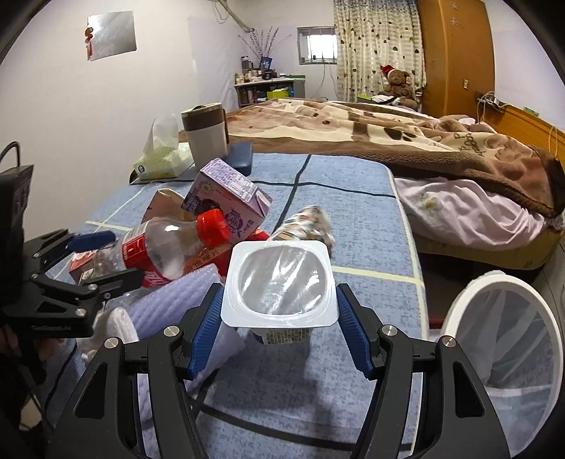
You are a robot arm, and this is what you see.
lens-to-point (272, 397) distance (mm): 122
Euclidean point (129, 159)–point (256, 56) (mm): 2047
point (251, 349) z distance from camera (mm): 153
which farther point (256, 56) or point (142, 75): point (256, 56)
depth at point (129, 159) (mm): 1167
point (274, 421) observed depth (mm): 107
